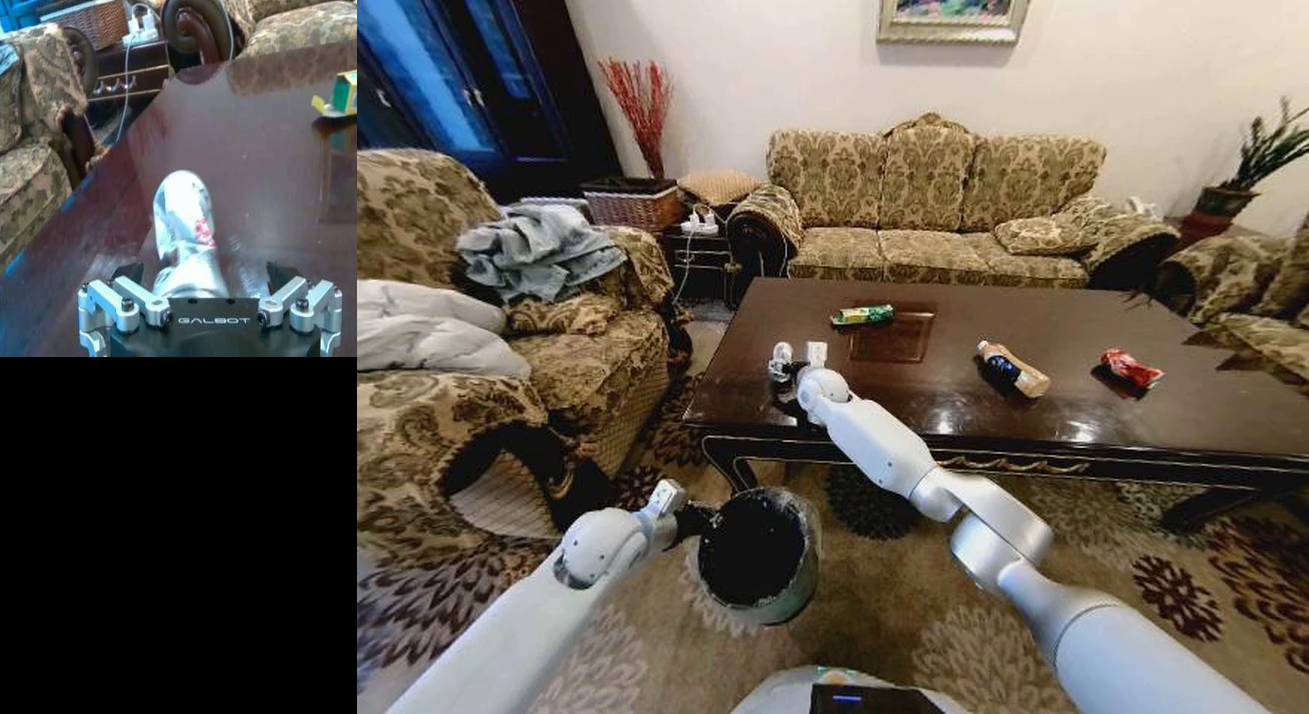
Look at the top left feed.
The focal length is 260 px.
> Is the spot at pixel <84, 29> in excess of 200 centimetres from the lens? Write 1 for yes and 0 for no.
0
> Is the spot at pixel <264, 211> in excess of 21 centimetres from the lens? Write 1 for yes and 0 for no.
1
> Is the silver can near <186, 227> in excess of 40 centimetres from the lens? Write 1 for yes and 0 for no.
0
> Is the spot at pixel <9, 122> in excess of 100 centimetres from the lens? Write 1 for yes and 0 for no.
0
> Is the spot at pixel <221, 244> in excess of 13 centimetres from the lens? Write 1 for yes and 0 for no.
1
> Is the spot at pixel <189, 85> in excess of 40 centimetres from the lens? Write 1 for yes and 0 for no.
1
